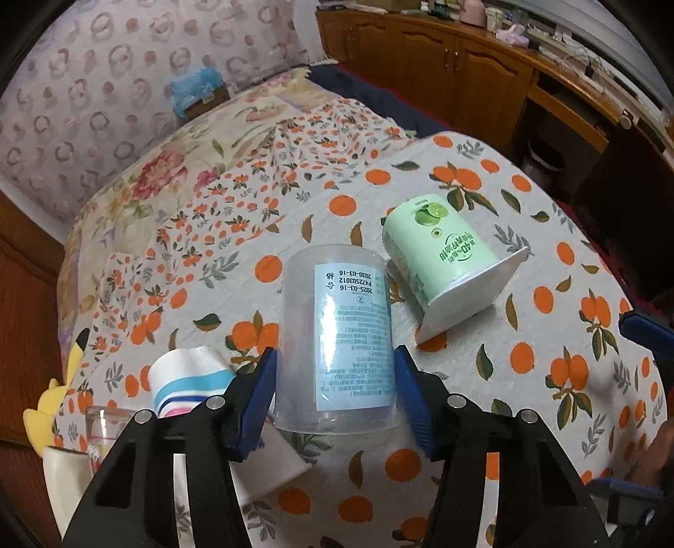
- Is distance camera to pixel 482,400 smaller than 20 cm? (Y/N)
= Y
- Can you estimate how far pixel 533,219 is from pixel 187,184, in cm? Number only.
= 84.4
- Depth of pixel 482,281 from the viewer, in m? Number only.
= 0.106
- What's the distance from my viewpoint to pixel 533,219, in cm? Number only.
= 17.1
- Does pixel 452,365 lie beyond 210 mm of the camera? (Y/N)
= N
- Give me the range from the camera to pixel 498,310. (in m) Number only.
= 0.149
